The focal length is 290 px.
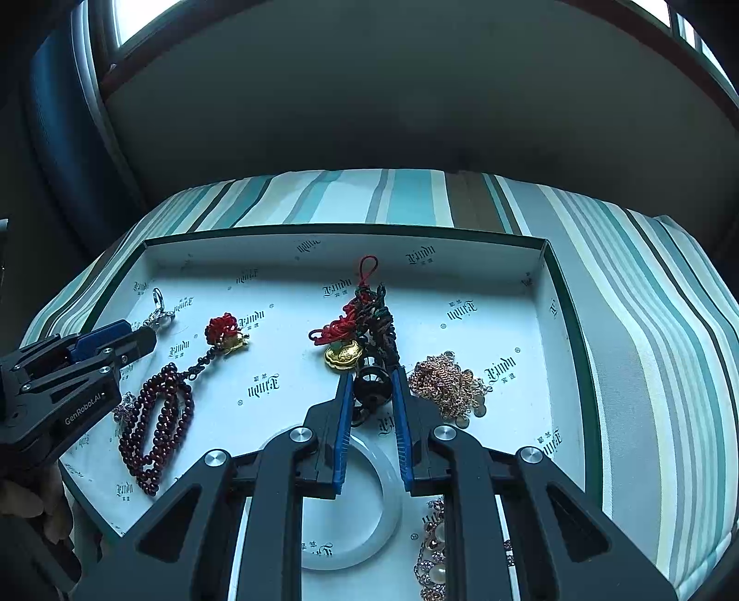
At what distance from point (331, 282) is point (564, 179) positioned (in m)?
0.585

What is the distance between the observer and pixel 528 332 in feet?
0.477

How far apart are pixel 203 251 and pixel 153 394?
0.115 meters

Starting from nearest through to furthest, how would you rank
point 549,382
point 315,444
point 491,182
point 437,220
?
point 315,444, point 549,382, point 437,220, point 491,182

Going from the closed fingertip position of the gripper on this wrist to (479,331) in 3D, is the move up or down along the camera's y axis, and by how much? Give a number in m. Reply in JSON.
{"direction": "up", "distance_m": 0.025}

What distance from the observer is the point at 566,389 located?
10.8 cm

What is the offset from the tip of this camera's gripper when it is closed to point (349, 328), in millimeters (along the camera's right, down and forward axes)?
(-14, -28, 16)

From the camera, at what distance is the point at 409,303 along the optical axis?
16.5cm

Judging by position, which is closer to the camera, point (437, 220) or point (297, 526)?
point (297, 526)

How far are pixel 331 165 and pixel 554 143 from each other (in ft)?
1.547

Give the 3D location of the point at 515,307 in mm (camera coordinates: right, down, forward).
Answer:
(84, -2, 157)

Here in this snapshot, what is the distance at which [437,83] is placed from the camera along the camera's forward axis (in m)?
0.378

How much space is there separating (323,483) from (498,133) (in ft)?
1.929

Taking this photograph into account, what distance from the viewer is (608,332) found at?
14.5 cm

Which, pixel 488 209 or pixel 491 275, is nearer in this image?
pixel 491 275

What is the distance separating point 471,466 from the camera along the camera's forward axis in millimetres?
63

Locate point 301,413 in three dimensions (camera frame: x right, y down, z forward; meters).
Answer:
(-0.036, 0.050, 0.130)

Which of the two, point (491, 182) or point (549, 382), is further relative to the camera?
point (491, 182)

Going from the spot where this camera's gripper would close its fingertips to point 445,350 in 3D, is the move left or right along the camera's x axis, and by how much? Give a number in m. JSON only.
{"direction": "right", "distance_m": 0.035}

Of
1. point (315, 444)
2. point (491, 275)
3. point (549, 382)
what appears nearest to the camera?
point (315, 444)

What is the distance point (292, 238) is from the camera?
0.174 m

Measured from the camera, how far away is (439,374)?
12.6cm

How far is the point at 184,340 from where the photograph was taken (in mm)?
163

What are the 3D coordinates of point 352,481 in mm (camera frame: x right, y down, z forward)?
(-10, 74, 108)

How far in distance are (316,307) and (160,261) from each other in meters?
0.175

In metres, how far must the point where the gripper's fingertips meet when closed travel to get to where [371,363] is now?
0.013

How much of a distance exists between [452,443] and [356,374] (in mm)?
64
